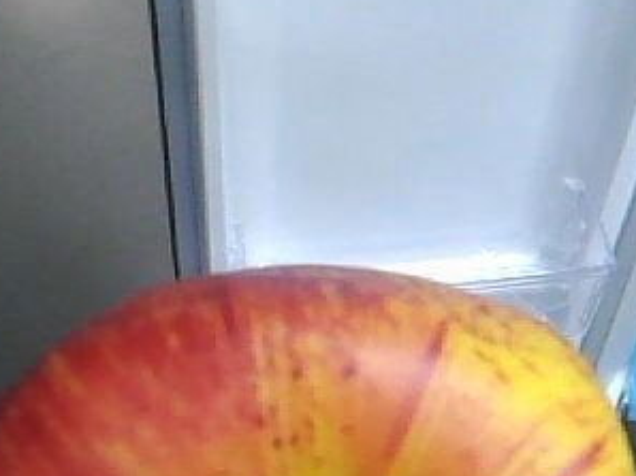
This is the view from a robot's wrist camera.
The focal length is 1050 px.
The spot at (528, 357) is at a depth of 0.095 m.
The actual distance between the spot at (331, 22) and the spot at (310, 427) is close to 0.608 m.
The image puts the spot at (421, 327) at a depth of 0.092 m.
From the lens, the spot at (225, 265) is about 0.772 m away.
